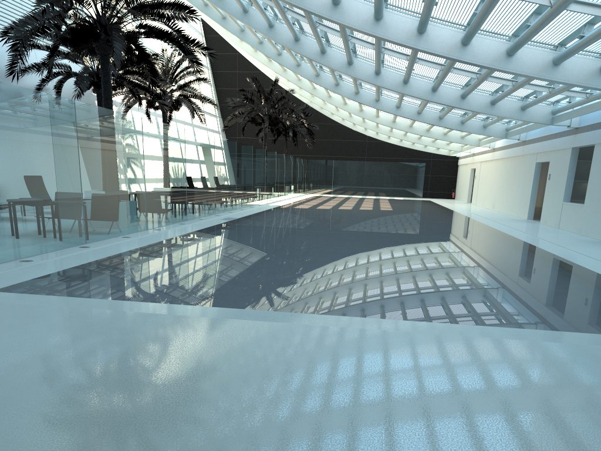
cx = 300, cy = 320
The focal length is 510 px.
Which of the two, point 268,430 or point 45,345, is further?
point 45,345

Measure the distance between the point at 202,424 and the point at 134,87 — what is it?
17710 millimetres

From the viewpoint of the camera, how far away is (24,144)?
818 centimetres

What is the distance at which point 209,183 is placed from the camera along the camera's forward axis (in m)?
17.4

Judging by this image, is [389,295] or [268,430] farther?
[389,295]

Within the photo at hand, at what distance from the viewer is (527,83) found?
12671 mm

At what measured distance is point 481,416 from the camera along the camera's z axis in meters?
3.33

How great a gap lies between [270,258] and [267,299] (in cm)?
329

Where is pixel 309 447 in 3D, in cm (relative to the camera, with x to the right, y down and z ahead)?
(5, 71, 287)

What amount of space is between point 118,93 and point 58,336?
71.5 ft

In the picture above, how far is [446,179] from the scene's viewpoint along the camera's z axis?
40.5 meters

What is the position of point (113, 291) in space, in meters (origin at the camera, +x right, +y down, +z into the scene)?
(-2.39, -0.37, 6.53)

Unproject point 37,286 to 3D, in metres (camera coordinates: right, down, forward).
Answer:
(-3.43, -0.45, 6.67)

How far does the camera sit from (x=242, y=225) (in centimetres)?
1518

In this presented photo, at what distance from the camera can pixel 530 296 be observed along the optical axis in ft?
23.2

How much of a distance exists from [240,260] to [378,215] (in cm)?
1337

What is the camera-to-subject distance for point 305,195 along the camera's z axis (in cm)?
3798

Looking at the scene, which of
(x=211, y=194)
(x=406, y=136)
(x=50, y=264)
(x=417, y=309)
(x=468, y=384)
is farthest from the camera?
(x=406, y=136)

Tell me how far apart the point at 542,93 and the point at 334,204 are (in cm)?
1422

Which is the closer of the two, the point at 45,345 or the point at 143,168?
the point at 45,345

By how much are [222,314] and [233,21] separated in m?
19.8

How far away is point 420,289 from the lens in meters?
7.31

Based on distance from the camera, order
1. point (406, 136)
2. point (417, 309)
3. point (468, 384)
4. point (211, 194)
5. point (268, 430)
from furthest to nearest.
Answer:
point (406, 136) → point (211, 194) → point (417, 309) → point (468, 384) → point (268, 430)
